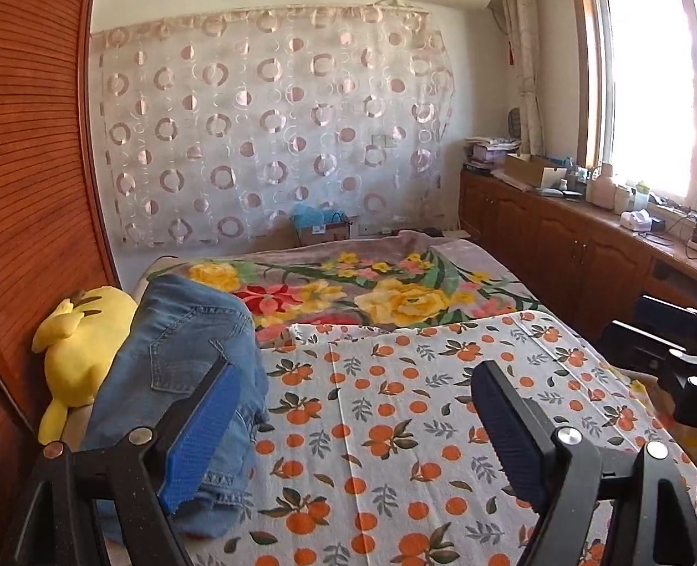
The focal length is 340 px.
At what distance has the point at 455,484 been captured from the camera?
27.4 centimetres

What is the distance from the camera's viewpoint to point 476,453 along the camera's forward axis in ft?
1.000

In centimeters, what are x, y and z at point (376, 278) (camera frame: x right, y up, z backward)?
(9.8, 1.8, -121.9)

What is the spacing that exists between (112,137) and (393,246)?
1727 mm

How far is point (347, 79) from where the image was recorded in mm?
1751

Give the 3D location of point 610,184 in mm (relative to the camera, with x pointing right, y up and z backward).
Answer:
(1303, 491, -1291)

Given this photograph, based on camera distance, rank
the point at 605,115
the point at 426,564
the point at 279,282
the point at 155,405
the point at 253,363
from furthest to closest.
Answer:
1. the point at 605,115
2. the point at 279,282
3. the point at 253,363
4. the point at 155,405
5. the point at 426,564

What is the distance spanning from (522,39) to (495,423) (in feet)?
7.711

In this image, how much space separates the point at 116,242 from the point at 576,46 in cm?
305.5

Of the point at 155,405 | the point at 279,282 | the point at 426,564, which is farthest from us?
the point at 279,282

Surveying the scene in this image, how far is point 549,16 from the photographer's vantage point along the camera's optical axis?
1375mm

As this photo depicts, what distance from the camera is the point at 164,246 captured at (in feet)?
6.248

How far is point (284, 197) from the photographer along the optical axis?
6.495 feet

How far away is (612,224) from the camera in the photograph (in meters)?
1.144

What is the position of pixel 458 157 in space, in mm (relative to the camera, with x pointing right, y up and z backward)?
(733, 842, -2107)

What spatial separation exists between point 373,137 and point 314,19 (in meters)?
0.833

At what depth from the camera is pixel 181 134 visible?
1655 mm

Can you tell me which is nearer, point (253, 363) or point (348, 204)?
point (253, 363)

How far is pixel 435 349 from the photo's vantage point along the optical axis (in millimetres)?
464

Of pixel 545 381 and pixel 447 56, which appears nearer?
pixel 545 381

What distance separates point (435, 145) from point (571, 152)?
0.883 m

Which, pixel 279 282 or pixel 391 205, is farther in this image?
pixel 391 205

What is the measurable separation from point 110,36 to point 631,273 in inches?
115.26
